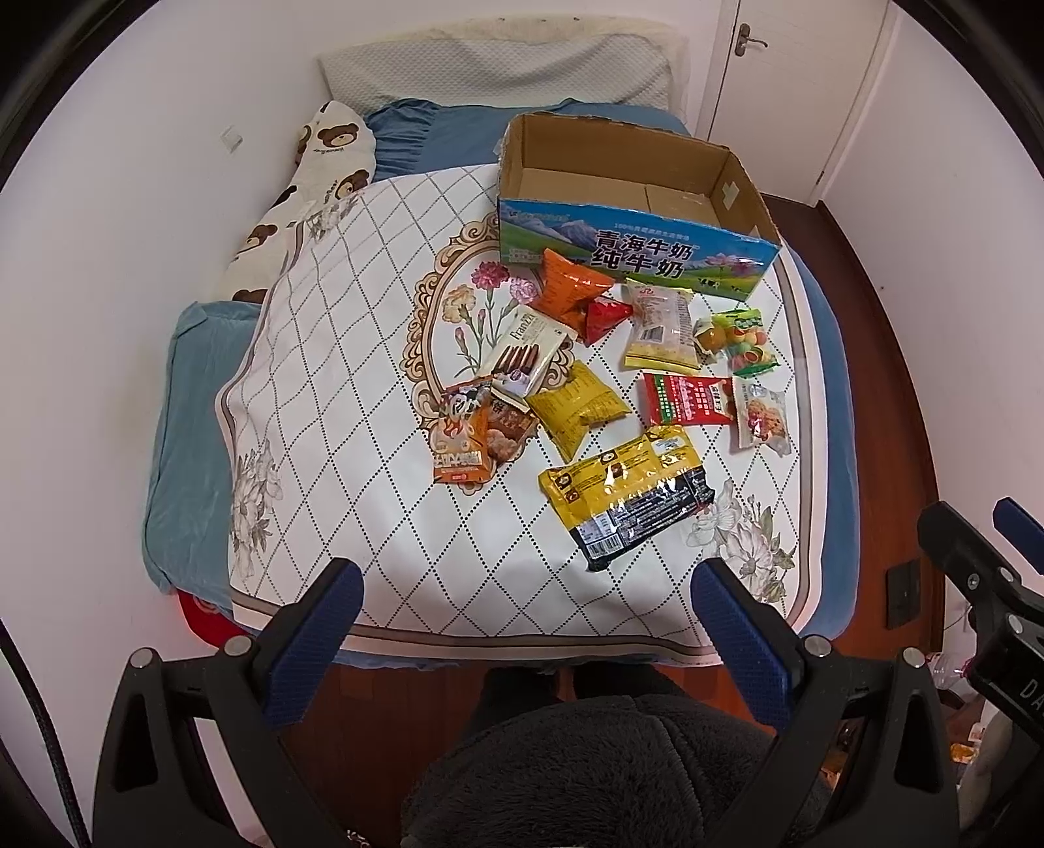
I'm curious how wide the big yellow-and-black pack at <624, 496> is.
roughly 6 in
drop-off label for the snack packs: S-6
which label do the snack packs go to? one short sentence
The snack packs go to S-6.
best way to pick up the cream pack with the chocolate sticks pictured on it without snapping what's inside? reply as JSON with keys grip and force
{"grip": "pinch across the narrow width near the middle", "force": "light"}
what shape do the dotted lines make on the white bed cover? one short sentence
They form a grid of diamonds.
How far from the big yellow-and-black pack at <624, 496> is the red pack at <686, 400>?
roughly 8 in
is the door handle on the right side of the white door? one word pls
Left
